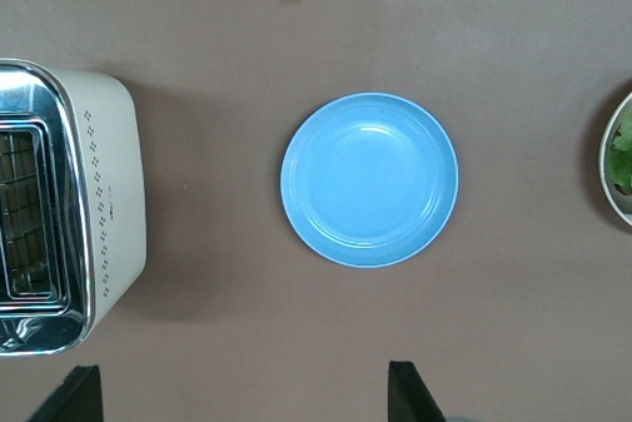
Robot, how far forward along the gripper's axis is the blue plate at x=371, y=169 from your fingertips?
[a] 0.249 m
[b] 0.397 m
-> [b] 0.397 m
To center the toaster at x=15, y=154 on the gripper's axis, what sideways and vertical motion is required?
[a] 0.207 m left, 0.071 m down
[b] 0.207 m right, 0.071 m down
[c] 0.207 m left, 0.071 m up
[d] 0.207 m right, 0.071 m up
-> [c] 0.207 m left, 0.071 m up
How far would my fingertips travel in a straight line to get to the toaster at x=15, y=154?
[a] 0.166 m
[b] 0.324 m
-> [b] 0.324 m
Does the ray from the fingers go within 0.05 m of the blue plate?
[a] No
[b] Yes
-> [a] No
